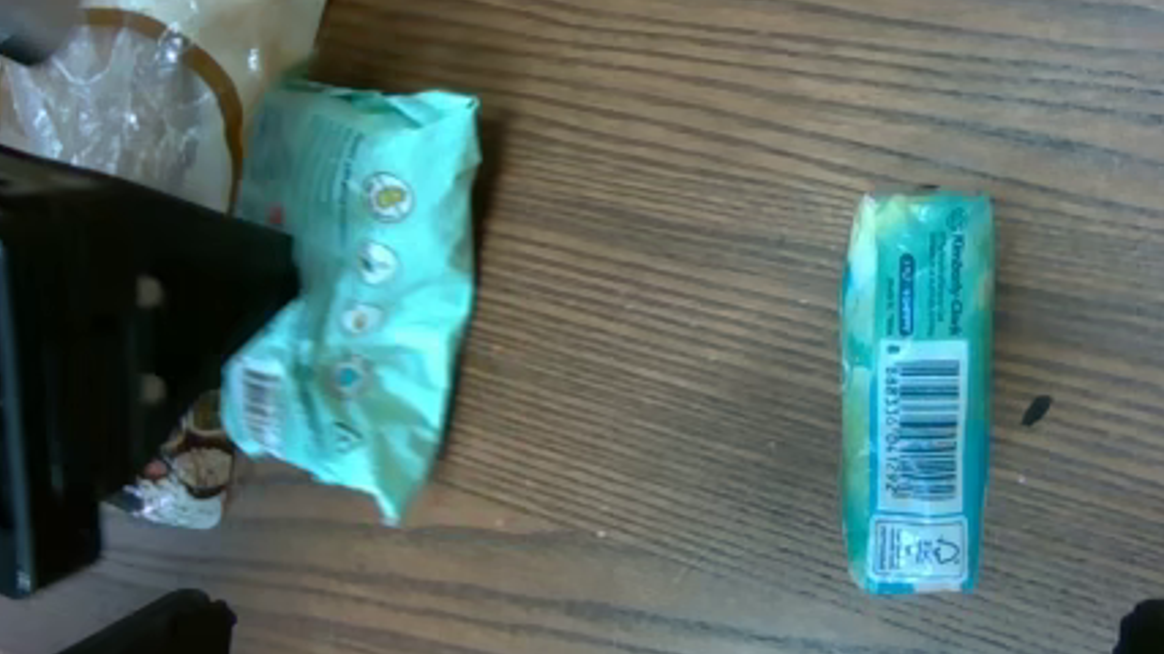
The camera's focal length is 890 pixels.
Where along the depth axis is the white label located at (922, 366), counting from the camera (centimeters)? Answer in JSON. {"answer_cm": 16.0}
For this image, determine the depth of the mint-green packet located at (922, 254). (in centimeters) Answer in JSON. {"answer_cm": 15.9}
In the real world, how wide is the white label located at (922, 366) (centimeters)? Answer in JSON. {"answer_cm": 1.6}
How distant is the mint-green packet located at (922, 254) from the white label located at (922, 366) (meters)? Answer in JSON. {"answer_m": 0.020}
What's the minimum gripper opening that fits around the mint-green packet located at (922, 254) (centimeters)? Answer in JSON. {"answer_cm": 2.6}
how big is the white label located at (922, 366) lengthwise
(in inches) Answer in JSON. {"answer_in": 1.2}
